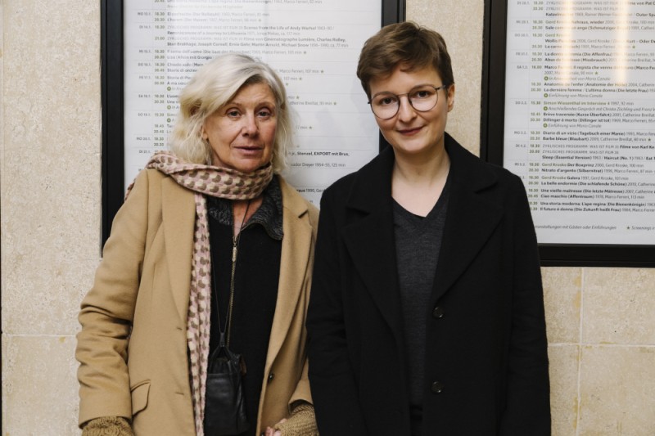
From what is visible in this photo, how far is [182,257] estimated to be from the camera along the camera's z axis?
1.58 metres

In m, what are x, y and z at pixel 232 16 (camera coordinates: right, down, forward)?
(-0.37, -0.78, 2.09)

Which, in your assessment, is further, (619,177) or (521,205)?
(619,177)

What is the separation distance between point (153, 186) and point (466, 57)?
4.19 feet

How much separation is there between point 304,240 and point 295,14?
946 millimetres

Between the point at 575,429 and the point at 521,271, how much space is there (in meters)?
1.06

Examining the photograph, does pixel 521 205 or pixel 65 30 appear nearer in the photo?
pixel 521 205

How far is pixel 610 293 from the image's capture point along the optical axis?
2.14 meters

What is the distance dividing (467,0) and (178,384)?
1.72 meters

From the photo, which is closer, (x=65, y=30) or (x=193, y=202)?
(x=193, y=202)

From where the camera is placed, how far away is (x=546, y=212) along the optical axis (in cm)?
214

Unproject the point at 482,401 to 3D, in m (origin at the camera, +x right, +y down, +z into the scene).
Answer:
(0.42, 0.49, 1.44)

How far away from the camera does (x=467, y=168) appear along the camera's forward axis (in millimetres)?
1555

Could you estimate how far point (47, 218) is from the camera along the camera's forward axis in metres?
2.12

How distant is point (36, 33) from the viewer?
82.0 inches

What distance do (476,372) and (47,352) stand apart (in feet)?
5.45

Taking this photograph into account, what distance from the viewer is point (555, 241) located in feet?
7.02

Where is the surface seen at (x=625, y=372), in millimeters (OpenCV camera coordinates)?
(1190, 619, 2145)

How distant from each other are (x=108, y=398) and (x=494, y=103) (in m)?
1.69

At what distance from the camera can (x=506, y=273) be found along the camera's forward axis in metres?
1.49

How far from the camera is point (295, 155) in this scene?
84.4 inches
